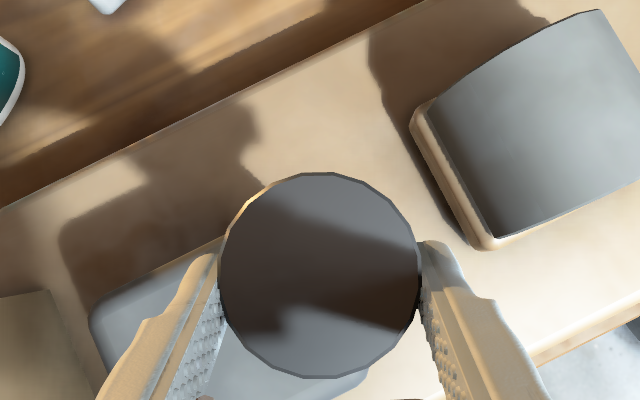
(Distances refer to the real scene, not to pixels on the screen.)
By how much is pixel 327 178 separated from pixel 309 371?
0.169ft

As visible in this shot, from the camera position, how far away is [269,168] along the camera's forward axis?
29.4cm

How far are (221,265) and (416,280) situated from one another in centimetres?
5.2

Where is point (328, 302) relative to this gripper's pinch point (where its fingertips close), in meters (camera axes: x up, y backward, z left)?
(-0.005, 0.023, -0.002)

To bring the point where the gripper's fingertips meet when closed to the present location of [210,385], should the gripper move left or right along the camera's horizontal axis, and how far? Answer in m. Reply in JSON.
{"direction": "left", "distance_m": 0.043}

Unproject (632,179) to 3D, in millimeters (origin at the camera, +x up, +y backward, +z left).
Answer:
(8, -206, -119)

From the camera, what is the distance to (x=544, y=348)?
0.28 meters

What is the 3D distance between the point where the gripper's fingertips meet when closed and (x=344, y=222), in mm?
27

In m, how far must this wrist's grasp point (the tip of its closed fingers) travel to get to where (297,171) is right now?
0.13

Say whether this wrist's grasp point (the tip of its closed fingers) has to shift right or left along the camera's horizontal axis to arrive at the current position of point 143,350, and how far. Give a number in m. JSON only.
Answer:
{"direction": "left", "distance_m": 0.038}

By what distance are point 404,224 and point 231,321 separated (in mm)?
53

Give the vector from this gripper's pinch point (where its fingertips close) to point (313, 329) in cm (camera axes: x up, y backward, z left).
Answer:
(-1.2, 2.3, 0.2)

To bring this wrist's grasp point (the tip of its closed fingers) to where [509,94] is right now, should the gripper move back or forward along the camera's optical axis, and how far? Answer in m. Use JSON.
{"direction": "forward", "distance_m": 0.052}

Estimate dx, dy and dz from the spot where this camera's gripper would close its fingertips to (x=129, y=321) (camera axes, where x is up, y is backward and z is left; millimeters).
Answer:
(-26, -50, 77)

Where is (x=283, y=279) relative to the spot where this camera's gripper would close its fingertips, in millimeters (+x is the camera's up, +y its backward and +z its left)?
(1, 22, 10)

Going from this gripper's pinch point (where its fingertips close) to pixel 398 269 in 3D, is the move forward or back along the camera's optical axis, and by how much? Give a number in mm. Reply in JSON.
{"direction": "back", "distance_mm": 22}

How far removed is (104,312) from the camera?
0.718 feet

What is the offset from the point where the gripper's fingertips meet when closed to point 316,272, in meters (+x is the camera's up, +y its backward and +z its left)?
(0.003, 0.022, 0.001)

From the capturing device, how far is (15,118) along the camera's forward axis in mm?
362

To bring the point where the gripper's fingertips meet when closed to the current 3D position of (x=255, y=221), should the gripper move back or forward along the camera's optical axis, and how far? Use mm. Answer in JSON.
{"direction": "back", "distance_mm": 19}
